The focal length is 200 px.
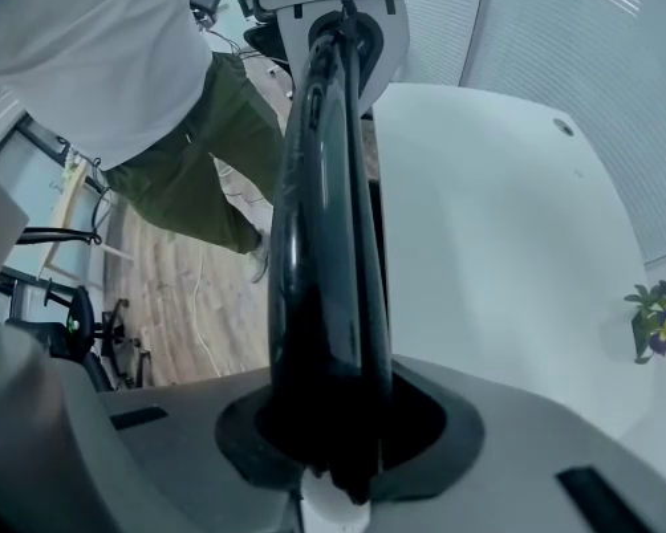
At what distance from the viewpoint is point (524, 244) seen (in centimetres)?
20.2

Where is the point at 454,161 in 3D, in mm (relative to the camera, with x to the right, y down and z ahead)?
(190, -167, 257)

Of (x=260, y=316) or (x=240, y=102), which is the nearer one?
(x=240, y=102)

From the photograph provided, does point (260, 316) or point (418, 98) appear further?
point (260, 316)

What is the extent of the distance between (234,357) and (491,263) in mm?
1253

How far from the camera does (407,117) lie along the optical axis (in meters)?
0.298

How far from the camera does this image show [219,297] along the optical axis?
117.7cm

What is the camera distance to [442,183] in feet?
0.822

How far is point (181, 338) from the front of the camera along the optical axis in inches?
45.90

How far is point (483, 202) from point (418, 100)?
267mm

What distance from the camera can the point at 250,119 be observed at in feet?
2.037

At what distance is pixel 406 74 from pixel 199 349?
2127mm

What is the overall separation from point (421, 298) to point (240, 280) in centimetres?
116.3

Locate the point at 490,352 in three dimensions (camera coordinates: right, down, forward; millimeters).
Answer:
(179, 103, 182)

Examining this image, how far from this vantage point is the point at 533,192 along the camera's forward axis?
216 mm

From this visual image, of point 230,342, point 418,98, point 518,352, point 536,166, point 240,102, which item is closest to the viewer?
point 518,352

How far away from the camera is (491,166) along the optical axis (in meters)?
0.243

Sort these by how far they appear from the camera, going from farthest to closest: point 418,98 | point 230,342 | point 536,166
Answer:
point 230,342, point 418,98, point 536,166

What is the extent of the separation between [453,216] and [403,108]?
0.256m

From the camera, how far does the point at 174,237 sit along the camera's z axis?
1429 mm

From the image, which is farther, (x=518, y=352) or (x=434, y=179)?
(x=434, y=179)

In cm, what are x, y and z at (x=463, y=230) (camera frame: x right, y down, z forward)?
(17.1, -4.7, 22.7)

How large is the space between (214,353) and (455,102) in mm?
1520
